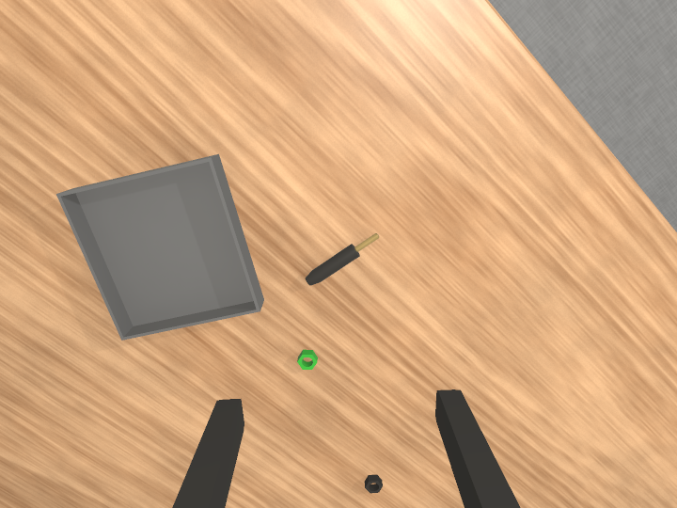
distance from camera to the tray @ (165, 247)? 292 mm.
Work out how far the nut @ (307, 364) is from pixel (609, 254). 227 mm.
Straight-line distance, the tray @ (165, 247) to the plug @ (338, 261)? 116 mm.
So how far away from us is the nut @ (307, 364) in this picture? 322 mm.
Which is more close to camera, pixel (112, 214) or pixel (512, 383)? Pixel (112, 214).
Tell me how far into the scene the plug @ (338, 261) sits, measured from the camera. 288 mm.
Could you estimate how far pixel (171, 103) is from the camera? 264 mm.
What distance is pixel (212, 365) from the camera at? 326 mm.
